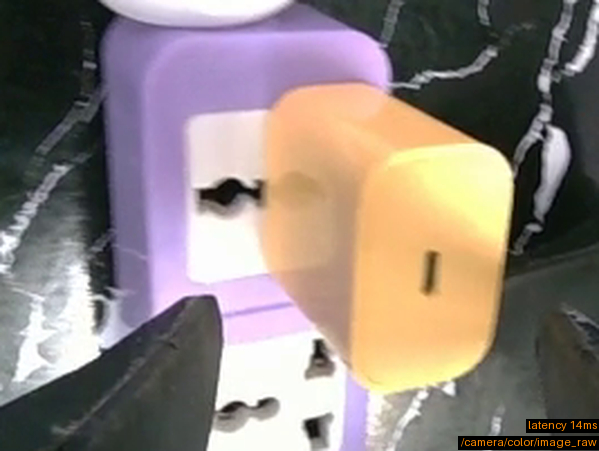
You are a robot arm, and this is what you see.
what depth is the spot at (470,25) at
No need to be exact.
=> That's 23 centimeters.
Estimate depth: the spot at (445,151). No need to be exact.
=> Somewhere near 13 centimeters.
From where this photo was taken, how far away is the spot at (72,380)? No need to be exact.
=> Its depth is about 11 centimeters.
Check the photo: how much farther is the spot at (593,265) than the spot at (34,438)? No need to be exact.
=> Roughly 13 centimeters farther from the camera.
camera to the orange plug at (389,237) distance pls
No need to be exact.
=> I'd estimate 13 centimeters.
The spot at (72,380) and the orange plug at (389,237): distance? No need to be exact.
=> Roughly 5 centimeters in a straight line.
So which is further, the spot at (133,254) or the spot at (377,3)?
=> The spot at (377,3) is farther.
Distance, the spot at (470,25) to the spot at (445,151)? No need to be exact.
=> approx 10 centimeters
